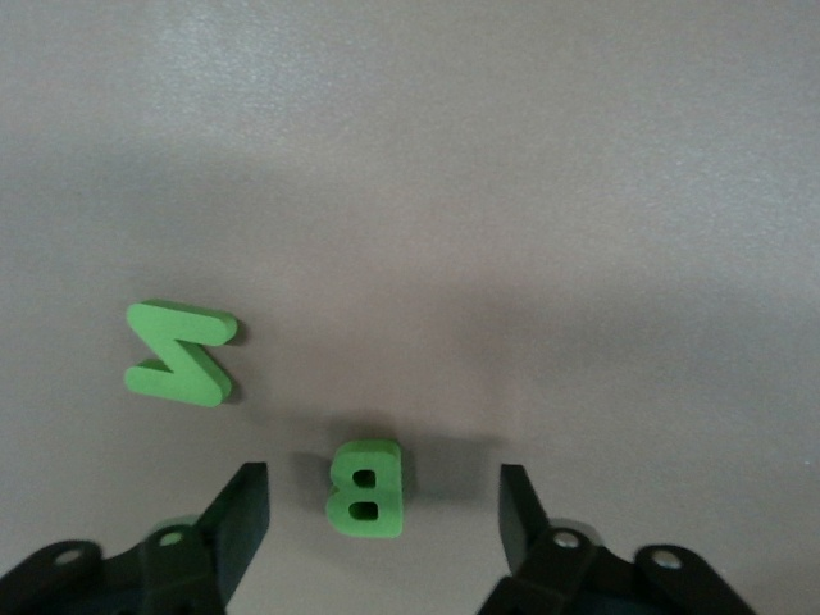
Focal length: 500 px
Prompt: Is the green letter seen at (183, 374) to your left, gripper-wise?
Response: Yes

